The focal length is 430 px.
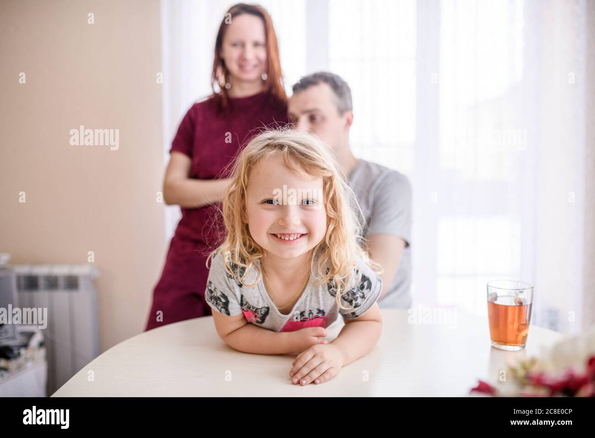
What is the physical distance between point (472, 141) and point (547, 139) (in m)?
0.37

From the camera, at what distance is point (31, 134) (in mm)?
1970

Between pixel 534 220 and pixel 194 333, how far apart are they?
1.79 meters

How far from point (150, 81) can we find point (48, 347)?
4.32 ft

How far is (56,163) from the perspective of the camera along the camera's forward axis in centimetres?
200

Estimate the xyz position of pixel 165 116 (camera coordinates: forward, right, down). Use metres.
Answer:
(2.00, -0.61, -0.47)

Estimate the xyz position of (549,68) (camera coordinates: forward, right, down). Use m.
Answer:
(2.03, 1.18, -0.70)

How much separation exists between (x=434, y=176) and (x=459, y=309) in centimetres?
65

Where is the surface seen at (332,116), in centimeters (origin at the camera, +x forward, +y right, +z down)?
(152, 12, -36)

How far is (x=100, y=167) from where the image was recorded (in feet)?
6.62

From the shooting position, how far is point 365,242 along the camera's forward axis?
142 centimetres

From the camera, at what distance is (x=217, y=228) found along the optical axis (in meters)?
1.52

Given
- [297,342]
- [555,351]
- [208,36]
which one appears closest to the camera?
[555,351]

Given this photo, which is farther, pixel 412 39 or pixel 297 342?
pixel 412 39

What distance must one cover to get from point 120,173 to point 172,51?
0.61 metres

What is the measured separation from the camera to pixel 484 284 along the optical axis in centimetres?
212

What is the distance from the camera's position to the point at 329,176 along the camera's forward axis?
888mm

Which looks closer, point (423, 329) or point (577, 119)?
point (423, 329)

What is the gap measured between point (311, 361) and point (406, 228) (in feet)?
2.75

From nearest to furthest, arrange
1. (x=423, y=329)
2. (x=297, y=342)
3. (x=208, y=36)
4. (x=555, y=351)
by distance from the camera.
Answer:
(x=555, y=351) → (x=297, y=342) → (x=423, y=329) → (x=208, y=36)

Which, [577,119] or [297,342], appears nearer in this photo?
[297,342]

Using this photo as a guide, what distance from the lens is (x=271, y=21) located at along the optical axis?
1.63m

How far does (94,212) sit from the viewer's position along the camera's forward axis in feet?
6.64
